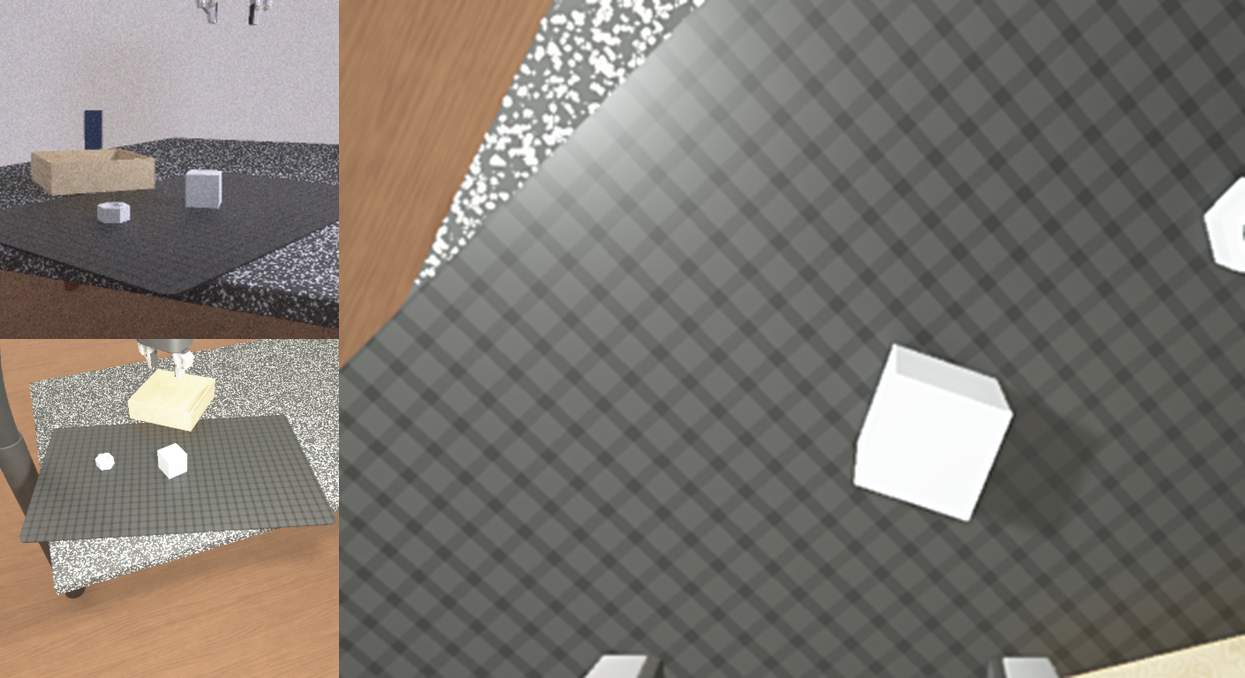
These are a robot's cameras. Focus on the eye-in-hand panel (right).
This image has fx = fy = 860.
Input: Checking: how far is the cube seen at (932, 431) from my camera right now? [cm]
Output: 35.8
Input: Find the distance between the surface at (890, 255) and the camera. [cm]
Output: 39.4
Input: How much distance separates the camera from the surface at (622, 225)? [cm]
Output: 40.5
Input: Where along the depth axis is the surface at (1183, 98), counting from the camera? [cm]
Output: 36.3
Input: The surface at (996, 430) vs the surface at (489, 8): is the first one farther from the camera?
Output: No
Input: What's the camera's distance to the surface at (894, 31)? [cm]
Output: 37.2
